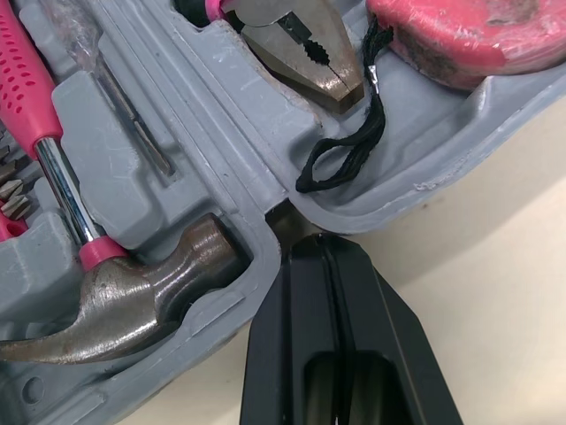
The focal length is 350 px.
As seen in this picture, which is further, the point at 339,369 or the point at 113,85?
the point at 113,85

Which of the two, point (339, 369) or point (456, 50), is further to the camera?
point (456, 50)

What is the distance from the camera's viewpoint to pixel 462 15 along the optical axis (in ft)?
0.294

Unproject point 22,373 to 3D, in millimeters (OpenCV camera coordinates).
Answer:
(-83, 50, 109)

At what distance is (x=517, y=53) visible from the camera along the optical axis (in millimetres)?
83

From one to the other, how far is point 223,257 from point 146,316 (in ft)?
0.082

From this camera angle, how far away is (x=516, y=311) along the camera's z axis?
90 mm

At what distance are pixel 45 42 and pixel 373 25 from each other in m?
0.133

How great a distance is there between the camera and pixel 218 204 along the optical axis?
9.6 cm

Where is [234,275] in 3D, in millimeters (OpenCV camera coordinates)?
(-13, 16, 91)

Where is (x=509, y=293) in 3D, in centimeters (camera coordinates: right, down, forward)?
(6.0, 2.1, 9.2)

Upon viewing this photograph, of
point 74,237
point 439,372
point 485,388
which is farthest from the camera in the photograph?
point 74,237

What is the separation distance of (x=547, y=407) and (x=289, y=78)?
110mm

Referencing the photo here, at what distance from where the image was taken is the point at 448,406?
5.3 centimetres

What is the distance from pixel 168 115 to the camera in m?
0.108

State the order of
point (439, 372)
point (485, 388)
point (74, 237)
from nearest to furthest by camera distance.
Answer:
point (439, 372), point (485, 388), point (74, 237)

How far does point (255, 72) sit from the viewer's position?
0.104 m

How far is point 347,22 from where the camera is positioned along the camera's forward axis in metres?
0.109

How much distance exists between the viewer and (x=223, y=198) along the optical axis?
0.309ft

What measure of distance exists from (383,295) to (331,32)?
3.15 inches

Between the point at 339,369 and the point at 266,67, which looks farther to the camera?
the point at 266,67

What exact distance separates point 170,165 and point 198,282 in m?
0.039

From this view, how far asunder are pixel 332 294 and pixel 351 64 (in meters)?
0.068
